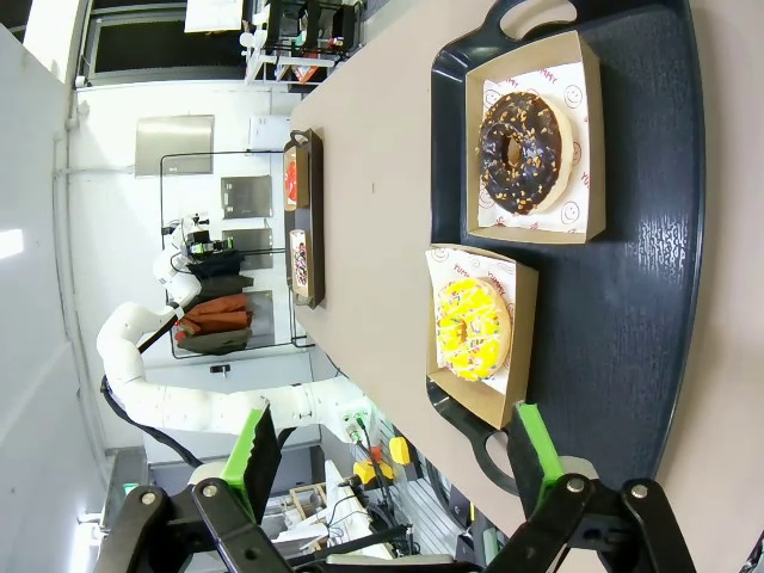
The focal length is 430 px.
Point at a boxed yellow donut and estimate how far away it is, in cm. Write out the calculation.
Pixel: (484, 291)
Edges: (481, 250), (481, 418)
Size in pixels = 418 - 250 = 168 px
Actual size ~ 15.2 cm
Depth = focal length * actual size / size in pixels = 430 * 15.2 / 168 = 38.9 cm
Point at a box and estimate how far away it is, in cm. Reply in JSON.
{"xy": [564, 48], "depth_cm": 26.2}
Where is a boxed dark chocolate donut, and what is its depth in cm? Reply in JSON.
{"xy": [534, 188], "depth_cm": 29.0}
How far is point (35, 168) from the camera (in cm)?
248.6
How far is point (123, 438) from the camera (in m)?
3.86
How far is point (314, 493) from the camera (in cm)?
375.9
